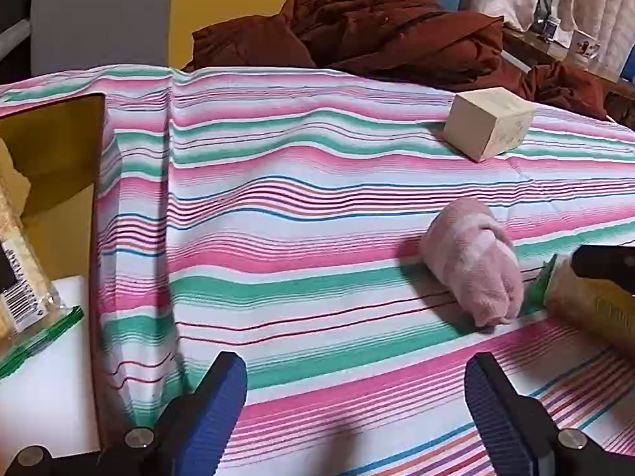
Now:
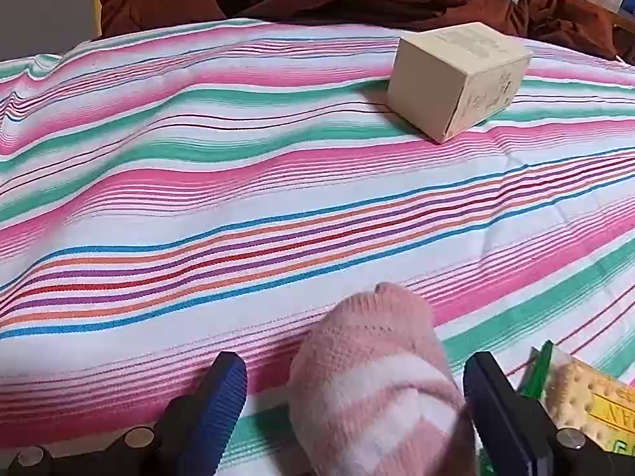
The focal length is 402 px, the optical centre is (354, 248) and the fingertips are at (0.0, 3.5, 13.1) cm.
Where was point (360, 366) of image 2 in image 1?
[468, 215]
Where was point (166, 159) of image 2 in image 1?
[320, 146]
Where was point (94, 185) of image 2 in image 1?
[277, 151]
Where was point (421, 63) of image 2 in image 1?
[467, 110]
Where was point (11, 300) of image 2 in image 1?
[229, 199]
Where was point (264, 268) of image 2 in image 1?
[391, 207]
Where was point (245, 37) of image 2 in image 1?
[343, 83]
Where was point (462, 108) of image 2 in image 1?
[492, 140]
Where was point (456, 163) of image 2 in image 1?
[488, 173]
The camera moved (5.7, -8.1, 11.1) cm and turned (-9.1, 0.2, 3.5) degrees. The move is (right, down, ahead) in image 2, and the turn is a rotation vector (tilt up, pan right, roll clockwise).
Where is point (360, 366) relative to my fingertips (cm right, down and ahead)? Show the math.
Same point in image 1: (468, 215)
Lens distortion: small
Corrected for the turn = (468, 215) rotated by (9.1, -0.2, -3.5) degrees = (465, 142)
Shift in y = 142 - 366 = -224 px
Pixels from centre = 142 - 248 = -106 px
Depth = (focal length * move down - pixels from centre * move ahead) / shift = (402 * (-8.1) - (-106) * 11.1) / (-224) = (-3256.2 - (-1176.6)) / (-224) = -2079.6 / (-224) = 9.3 cm
Right of the camera = (x - centre x) * depth / focal length = (360 - 354) * 9.3 / 402 = 0.1 cm
Down from the camera = (y - centre y) * depth / focal length = (366 - 248) * 9.3 / 402 = 2.7 cm
From the fingertips = (right, down, depth) - fingertips = (0.1, 2.7, 9.3) - (0.0, 3.5, 13.1) = (0.1, -0.8, -3.8) cm
Is that point where the fingertips would close? maybe
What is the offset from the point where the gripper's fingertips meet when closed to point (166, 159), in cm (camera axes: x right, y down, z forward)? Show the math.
Same point in image 1: (320, 146)
Lens distortion: too large to triangulate
Depth by eye ≈ 17.3 cm
Right of the camera ≈ -9.0 cm
Down from the camera ≈ -4.2 cm
From the fingertips = (right, down, depth) - fingertips = (-9.0, -4.2, 17.3) - (0.0, 3.5, 13.1) = (-9.0, -7.7, 4.2) cm
Is that point where the fingertips would close? no
